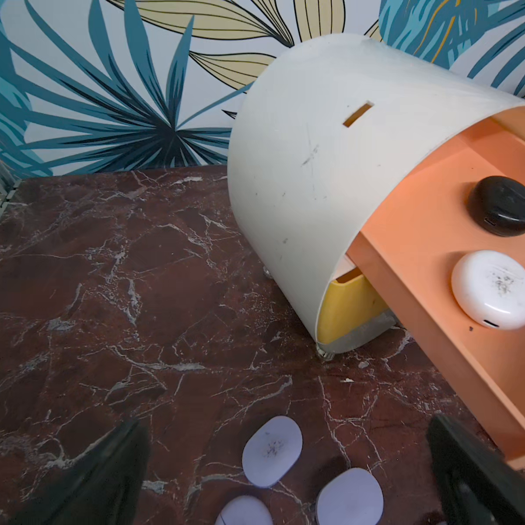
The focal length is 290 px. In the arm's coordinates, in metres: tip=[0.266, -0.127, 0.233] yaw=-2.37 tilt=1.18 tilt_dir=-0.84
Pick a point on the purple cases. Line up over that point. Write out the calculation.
Purple cases: at (272, 450)
Spot straight below the gripper: (266, 493)
Gap right in the image ≈ 0.003 m
Gap up in the image ≈ 0.028 m
Image right, in the arm's axes = (cos(yaw), sin(yaw)) = (cos(-2.37), sin(-2.37)) = (-0.717, -0.697)
Image up, in the arm's axes = (-sin(yaw), cos(yaw)) = (0.697, -0.717)
Move = gap right · image right + gap up · image up = 0.003 · (-0.717, -0.697) + 0.028 · (0.697, -0.717) = (0.017, -0.022) m
Target = tip + move = (0.266, -0.127) + (0.017, -0.022) = (0.283, -0.149) m
Distance to move = √(0.017² + (-0.022)²) = 0.028 m
Lined up to begin with (within 0.02 m)? 0.028 ≥ 0.02, so no
